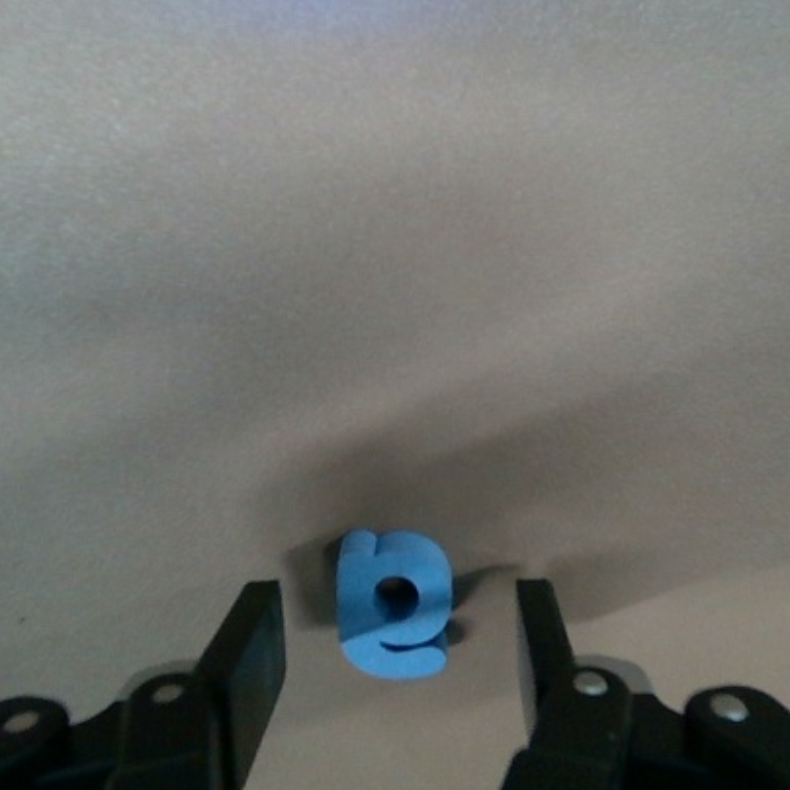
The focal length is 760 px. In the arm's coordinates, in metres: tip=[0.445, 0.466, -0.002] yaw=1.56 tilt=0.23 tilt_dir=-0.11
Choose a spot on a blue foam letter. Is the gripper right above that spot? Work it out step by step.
Blue foam letter: at (394, 577)
Where the gripper would land: (398, 612)
Error right in the image ≈ 0.000 m
Error up in the image ≈ 0.010 m
Image right, in the arm's axes = (cos(yaw), sin(yaw)) = (cos(1.56), sin(1.56)) = (0.011, 1.000)
Image up, in the arm's axes = (-sin(yaw), cos(yaw)) = (-1.000, 0.011)
Move = error right × image right + error up × image up = 0.000 × (0.011, 1.000) + 0.010 × (-1.000, 0.011) = (-0.010, 0.000) m
Goal = tip + move = (0.445, 0.466) + (-0.010, 0.000) = (0.435, 0.466) m
Length of the move = √((-0.010)² + 0.000²) = 0.010 m
Lined up (within 0.02 m)? 0.010 < 0.02, so yes
